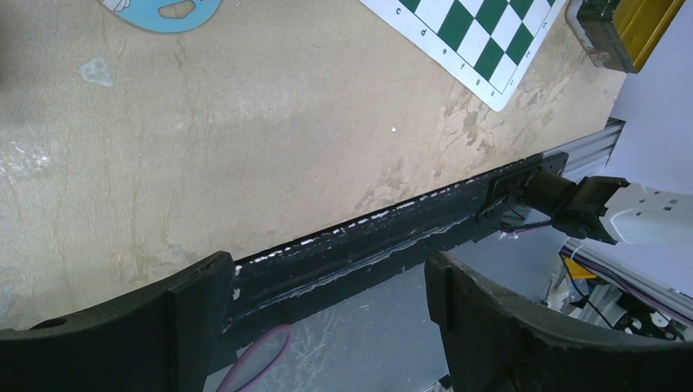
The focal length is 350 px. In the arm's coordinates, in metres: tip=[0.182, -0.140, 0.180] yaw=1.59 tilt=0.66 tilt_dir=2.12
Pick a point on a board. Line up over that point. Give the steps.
Board: pixel (480, 36)
Where the gripper would land: (219, 140)
Gap right in the image: about 0.283 m
Gap up in the image: about 0.064 m
Image right, in the arm's axes = (cos(yaw), sin(yaw)) = (cos(1.59), sin(1.59)) = (-0.019, 1.000)
Image up, in the arm's axes = (-sin(yaw), cos(yaw)) = (-1.000, -0.019)
Move = gap right * image right + gap up * image up = 0.283 * (-0.019, 1.000) + 0.064 * (-1.000, -0.019) = (-0.069, 0.282) m
Target = tip + move = (0.182, -0.140) + (-0.069, 0.282) = (0.113, 0.142) m
Distance to move = sqrt((-0.069)^2 + 0.282^2) = 0.290 m
Lined up before moving (within 0.02 m)? 0.290 >= 0.02, so no
